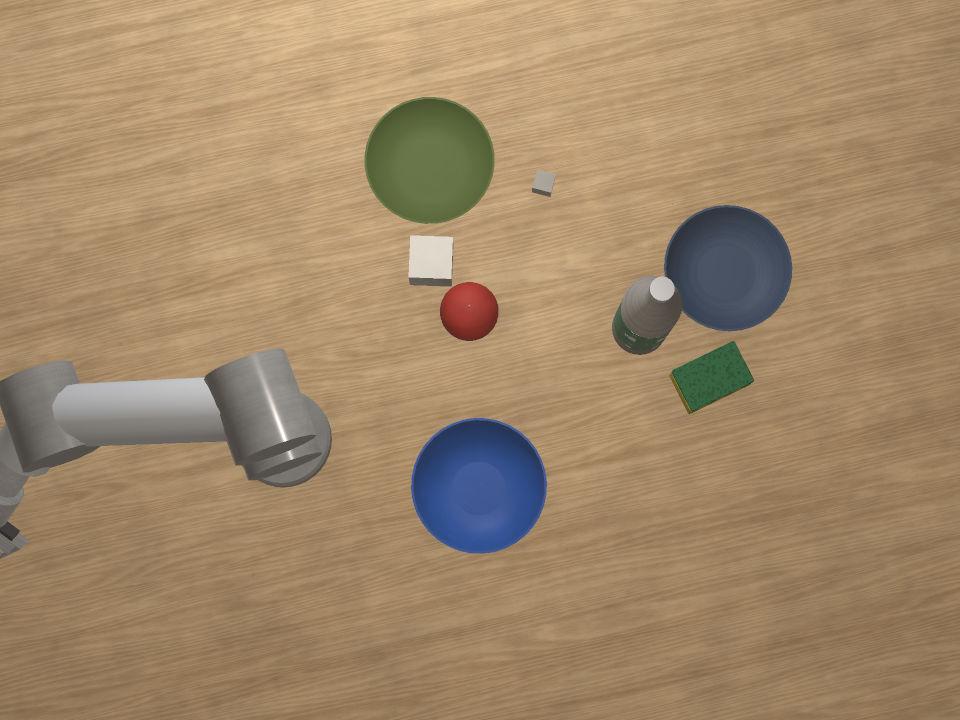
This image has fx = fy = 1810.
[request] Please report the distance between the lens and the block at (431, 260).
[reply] The depth is 8.0 ft.
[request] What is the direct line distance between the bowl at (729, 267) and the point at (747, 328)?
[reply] 0.3 ft
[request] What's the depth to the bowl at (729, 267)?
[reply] Maybe 8.2 ft.
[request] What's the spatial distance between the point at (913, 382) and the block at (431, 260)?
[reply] About 2.2 ft, straight-line.
